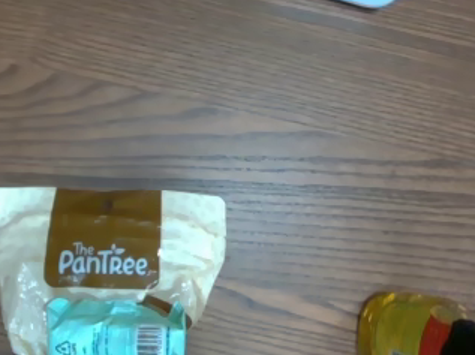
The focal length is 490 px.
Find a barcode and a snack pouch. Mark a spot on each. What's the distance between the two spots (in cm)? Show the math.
Barcode: at (149, 331), depth ≈ 27.1 cm
Snack pouch: at (105, 256), depth ≈ 29.7 cm
Difference across the image ≈ 4.7 cm
Depth difference = 29.7 - 27.1 = 2.6 cm
Total distance = sqrt(difference across the image^2 + depth difference^2) = sqrt(4.7^2 + 2.6^2) = 5.4 cm
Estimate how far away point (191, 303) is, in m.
0.302
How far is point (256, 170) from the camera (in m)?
0.352
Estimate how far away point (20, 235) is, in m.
0.304
